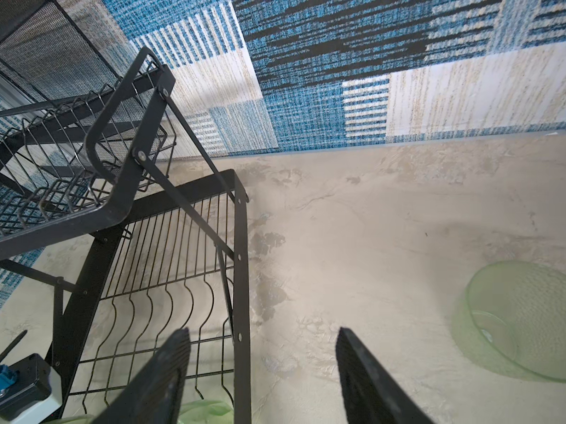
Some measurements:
What distance is the spot at (117, 355) from the camera at? Tell me briefly.
Answer:
Roughly 13.0 inches from the viewpoint.
What distance is the spot at (491, 96) from the camera at? Tell me briefly.
Answer:
Roughly 14.6 inches from the viewpoint.
What distance is the spot at (490, 173) from the camera at? Tell me briefly.
Answer:
Roughly 14.1 inches from the viewpoint.
What distance is the spot at (366, 52) from the camera at? Tell me briefly.
Answer:
Roughly 14.1 inches from the viewpoint.
What distance is the spot at (353, 120) from the camera at? Tell me briefly.
Answer:
Roughly 17.5 inches from the viewpoint.
